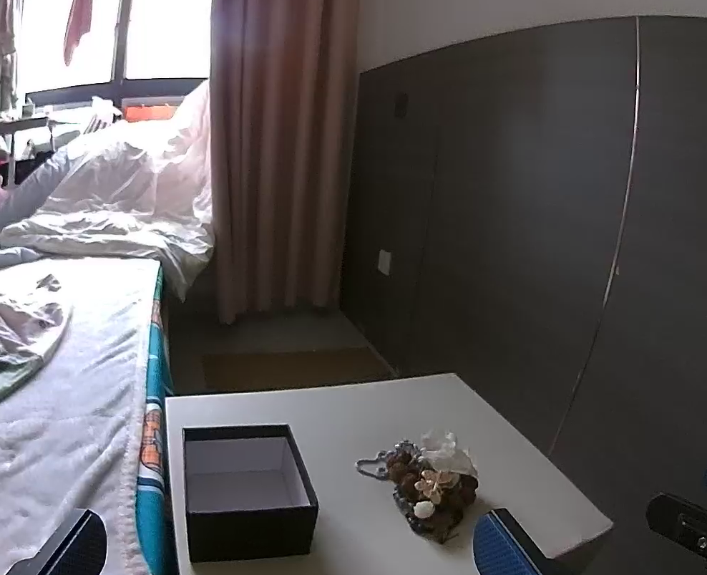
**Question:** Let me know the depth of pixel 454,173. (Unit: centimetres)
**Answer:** 132 centimetres

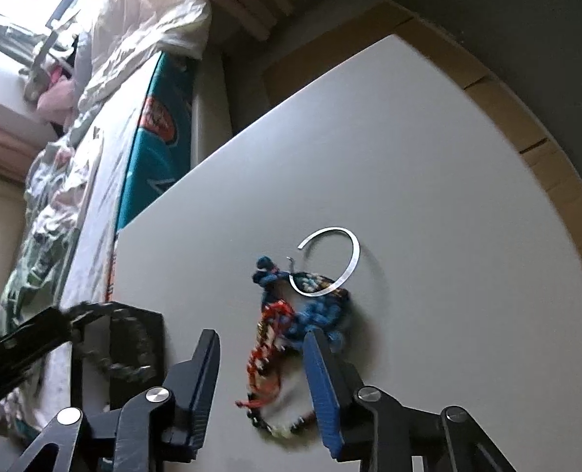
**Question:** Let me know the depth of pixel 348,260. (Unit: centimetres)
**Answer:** 19 centimetres

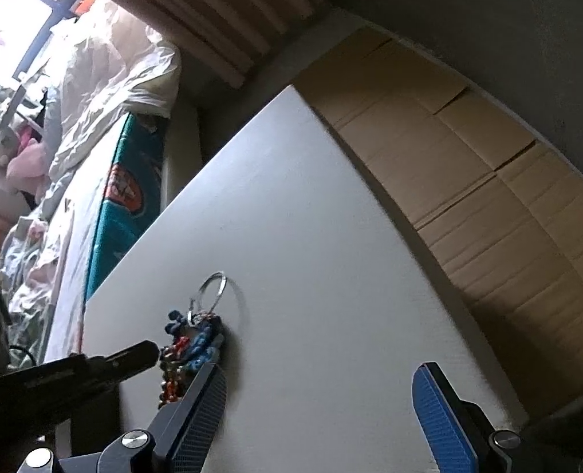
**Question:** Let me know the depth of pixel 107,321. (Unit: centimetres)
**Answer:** 41 centimetres

